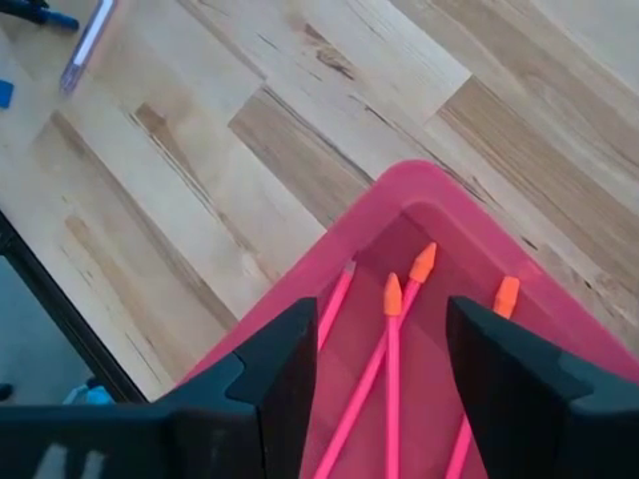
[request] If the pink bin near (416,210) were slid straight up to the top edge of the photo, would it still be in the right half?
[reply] yes
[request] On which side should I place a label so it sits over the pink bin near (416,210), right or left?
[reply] right
